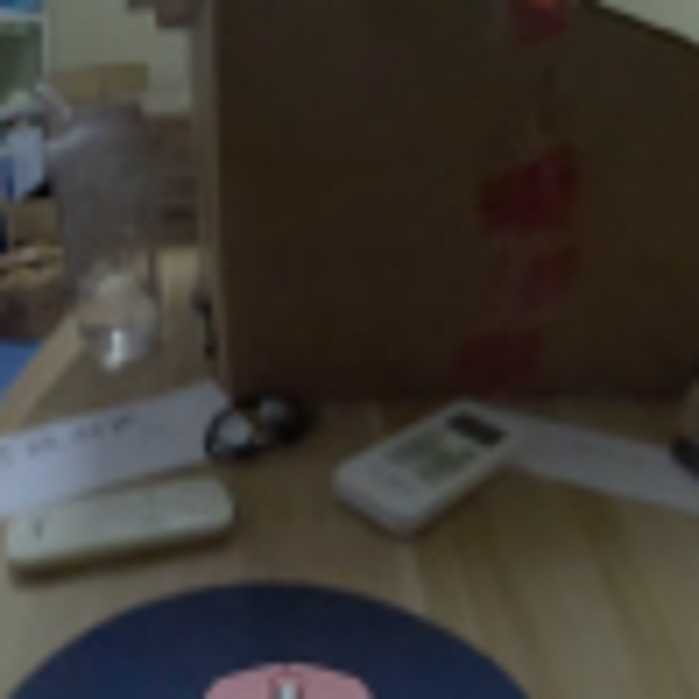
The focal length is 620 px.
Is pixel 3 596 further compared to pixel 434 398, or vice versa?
pixel 434 398

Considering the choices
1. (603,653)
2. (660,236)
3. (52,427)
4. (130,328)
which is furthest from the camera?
(130,328)

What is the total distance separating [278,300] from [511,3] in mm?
258

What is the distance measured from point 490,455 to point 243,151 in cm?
23.3

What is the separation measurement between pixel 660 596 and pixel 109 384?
0.41m

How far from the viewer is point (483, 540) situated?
0.32 meters

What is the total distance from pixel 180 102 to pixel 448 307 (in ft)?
1.89

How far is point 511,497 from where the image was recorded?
353mm

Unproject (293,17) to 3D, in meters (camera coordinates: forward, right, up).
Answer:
(0.328, -0.026, 0.202)

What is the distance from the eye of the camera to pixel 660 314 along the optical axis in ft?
1.53

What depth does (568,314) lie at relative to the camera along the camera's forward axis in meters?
0.45

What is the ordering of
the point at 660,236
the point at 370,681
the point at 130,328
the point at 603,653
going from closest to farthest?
the point at 370,681, the point at 603,653, the point at 660,236, the point at 130,328

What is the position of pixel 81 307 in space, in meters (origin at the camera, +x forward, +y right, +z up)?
(0.482, -0.219, 0.043)

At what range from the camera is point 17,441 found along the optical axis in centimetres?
37.9

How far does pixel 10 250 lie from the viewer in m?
2.80

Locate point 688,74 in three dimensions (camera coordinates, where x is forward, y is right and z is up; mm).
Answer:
(381, 261, 230)

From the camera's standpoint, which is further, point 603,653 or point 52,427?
point 52,427

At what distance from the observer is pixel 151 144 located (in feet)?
1.49

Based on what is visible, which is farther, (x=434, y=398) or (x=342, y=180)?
(x=434, y=398)

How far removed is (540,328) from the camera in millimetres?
448

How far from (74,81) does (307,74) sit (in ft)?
9.88

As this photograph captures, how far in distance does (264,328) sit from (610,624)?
0.905 ft

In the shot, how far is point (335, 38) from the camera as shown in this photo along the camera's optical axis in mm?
338
